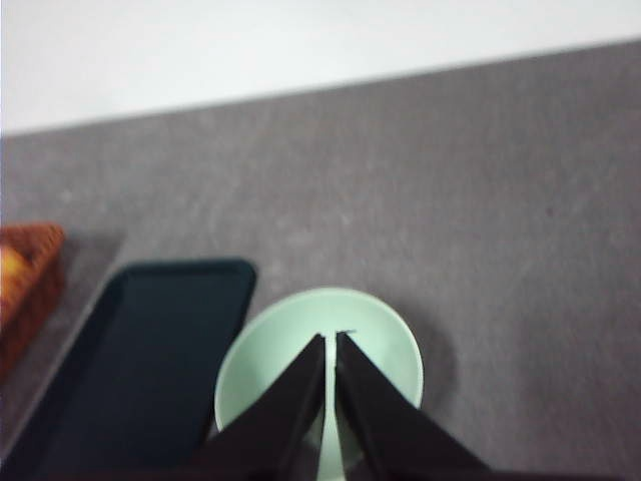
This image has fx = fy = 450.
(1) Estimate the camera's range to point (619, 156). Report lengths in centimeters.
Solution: About 43.5 cm
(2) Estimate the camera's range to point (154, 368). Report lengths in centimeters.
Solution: About 39.0 cm
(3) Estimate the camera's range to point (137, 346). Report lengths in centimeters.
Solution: About 41.1 cm
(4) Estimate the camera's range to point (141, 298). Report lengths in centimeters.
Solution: About 45.2 cm
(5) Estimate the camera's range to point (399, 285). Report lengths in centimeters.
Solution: About 39.4 cm
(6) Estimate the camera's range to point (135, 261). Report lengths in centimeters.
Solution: About 49.8 cm
